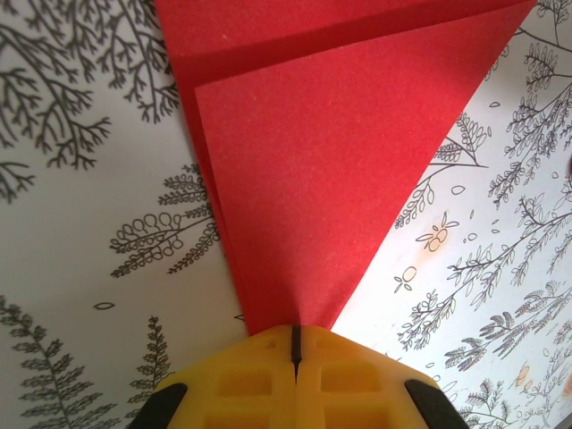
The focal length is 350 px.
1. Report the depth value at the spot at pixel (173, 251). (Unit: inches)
approx. 2.8in
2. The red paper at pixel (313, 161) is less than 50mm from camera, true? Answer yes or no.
no
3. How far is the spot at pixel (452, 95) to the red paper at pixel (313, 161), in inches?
approx. 1.8in
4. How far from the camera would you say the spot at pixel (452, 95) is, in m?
approx. 0.092m
